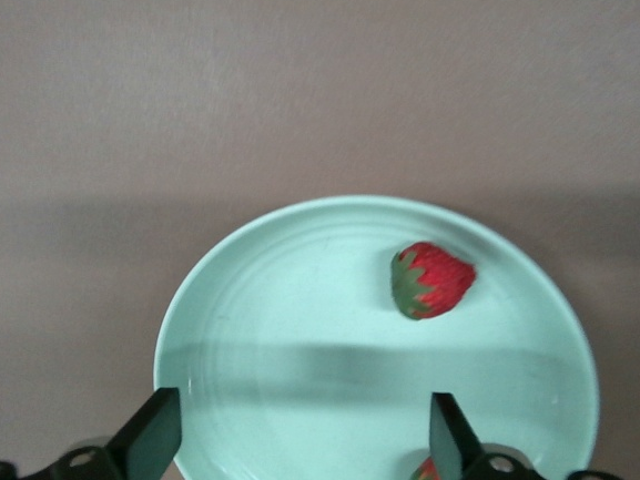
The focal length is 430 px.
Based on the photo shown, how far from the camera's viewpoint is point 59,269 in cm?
23.1

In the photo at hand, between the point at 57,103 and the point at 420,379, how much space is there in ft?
0.722

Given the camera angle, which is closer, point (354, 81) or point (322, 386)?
point (354, 81)

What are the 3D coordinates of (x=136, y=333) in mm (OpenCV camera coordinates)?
(-98, 50, 232)

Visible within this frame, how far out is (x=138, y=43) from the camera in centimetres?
19.7

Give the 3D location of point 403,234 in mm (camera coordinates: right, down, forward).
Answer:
(36, -2, 184)

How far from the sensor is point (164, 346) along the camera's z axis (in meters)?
0.200

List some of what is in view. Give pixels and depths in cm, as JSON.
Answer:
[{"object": "pale mint-green plate", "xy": [307, 316], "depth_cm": 20.9}]

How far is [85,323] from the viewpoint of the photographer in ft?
0.775

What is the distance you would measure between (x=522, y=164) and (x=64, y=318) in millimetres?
246

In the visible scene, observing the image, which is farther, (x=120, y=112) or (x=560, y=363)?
(x=120, y=112)

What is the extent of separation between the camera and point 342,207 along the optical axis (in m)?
0.176

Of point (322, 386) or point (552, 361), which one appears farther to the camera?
point (322, 386)

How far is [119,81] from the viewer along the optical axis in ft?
0.664

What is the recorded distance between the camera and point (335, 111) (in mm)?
188

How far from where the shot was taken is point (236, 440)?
8.91 inches

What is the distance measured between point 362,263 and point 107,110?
0.140m

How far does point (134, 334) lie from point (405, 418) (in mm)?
149
